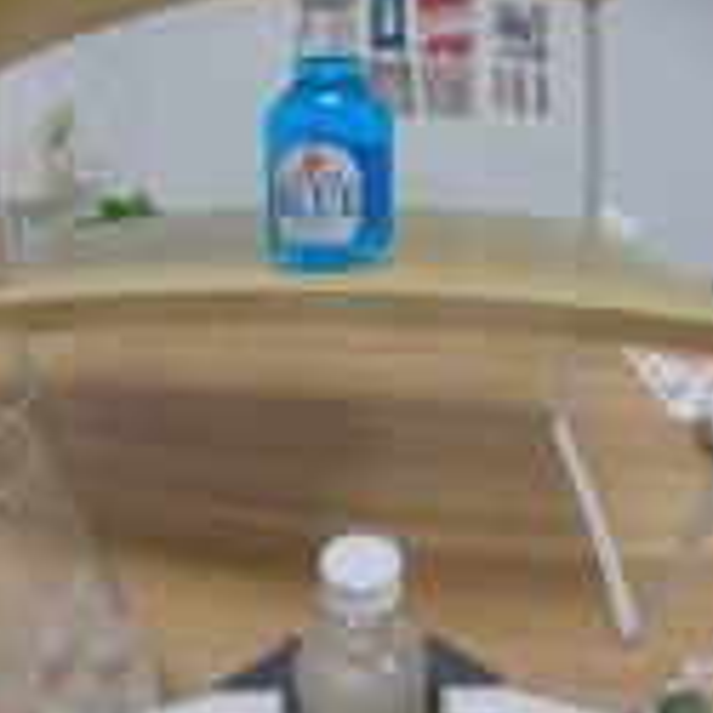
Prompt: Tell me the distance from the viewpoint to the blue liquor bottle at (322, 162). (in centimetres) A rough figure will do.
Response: I'd say 13 cm.

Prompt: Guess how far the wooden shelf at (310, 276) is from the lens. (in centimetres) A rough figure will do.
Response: It's roughly 14 cm from the lens.

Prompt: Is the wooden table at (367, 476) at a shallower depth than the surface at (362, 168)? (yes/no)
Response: no

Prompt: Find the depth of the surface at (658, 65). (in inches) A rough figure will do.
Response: 58 in from the camera.

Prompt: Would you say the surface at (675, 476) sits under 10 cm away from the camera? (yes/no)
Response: no

